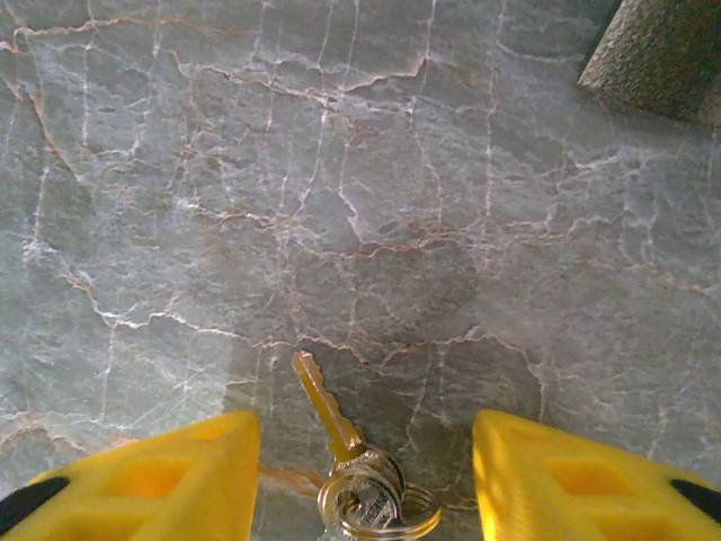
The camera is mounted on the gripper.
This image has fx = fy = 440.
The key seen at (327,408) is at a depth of 10 centimeters.
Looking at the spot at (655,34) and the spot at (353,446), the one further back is the spot at (353,446).
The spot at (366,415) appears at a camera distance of 10 centimeters.
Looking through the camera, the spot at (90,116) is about 10 centimeters away.
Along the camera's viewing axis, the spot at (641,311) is 9 centimeters out.
